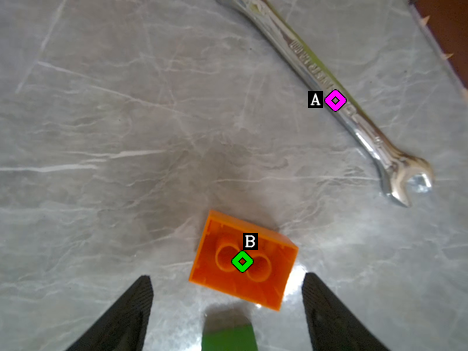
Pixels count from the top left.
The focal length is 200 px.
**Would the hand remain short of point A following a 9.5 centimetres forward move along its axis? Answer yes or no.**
No

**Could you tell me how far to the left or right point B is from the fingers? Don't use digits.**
One centimetre right

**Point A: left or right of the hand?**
Right

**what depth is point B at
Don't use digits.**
Eleven centimetres

